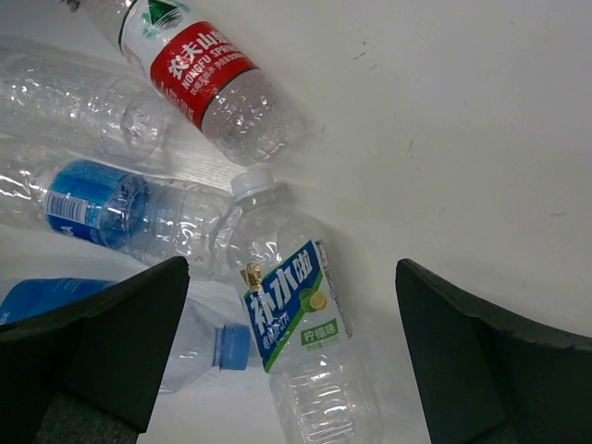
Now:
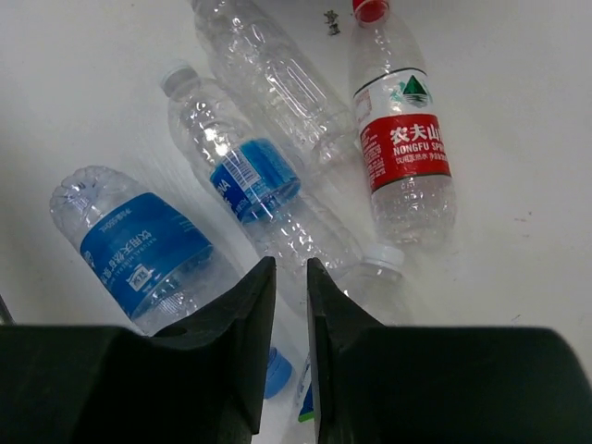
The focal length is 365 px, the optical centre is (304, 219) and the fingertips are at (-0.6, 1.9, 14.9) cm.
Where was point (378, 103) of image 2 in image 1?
[140, 49]
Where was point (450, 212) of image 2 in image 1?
[274, 101]
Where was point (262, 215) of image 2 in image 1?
[119, 230]
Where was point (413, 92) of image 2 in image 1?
[161, 14]
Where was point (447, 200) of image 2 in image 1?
[261, 93]
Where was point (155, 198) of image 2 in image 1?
[29, 282]
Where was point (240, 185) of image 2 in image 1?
[77, 221]
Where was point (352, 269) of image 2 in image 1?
[233, 213]
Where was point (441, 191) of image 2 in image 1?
[249, 89]
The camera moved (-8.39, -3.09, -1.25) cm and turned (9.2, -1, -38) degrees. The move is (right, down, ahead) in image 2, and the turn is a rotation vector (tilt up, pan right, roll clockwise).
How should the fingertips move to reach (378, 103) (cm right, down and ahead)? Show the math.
Match in image 1: (140, 49)
Lens distortion: small
With the camera's turn undone = (140, 49) rotated by (-9.2, 1, 38) degrees = (269, 57)
Parallax in x = 269 − 378 = -109 px
Pixels from centre = 269 − 304 = -35 px
Depth = (focal length × move right − pixels from centre × move ahead) / parallax = (365 × (-8.39) − (-35) × (-1.25)) / (-109) = (-3062.35 − 43.75) / (-109) = -3106.1 / (-109) = 28.5 cm
Right of the camera = (x − centre x) × depth / focal length = (378 − 304) × 28.5 / 365 = 5.8 cm
Down from the camera = (y − centre y) × depth / focal length = (103 − 219) × 28.5 / 365 = -9.1 cm
Offset = (right, down, depth) − fingertips = (5.8, -9.1, 28.5) − (-0.6, 1.9, 14.9) = (6.4, -11.0, 13.6) cm
Would the fingertips close on that exact spot? no
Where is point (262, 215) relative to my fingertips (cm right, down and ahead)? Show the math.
Match in image 1: (119, 230)
Lens distortion: small
With the camera's turn undone = (119, 230) rotated by (-9.2, 1, 38) degrees = (141, 171)
Parallax in x = 141 − 262 = -121 px
Pixels from centre = 141 − 304 = -163 px
Depth = (focal length × move right − pixels from centre × move ahead) / parallax = (365 × (-8.39) − (-163) × (-1.25)) / (-121) = (-3062.35 − 203.75) / (-121) = -3266.1 / (-121) = 27.0 cm
Right of the camera = (x − centre x) × depth / focal length = (262 − 304) × 27.0 / 365 = -3.1 cm
Down from the camera = (y − centre y) × depth / focal length = (215 − 219) × 27.0 / 365 = -0.3 cm
Offset = (right, down, depth) − fingertips = (-3.1, -0.3, 27.0) − (-0.6, 1.9, 14.9) = (-2.5, -2.2, 12.1) cm
Would the fingertips close on that exact spot? no
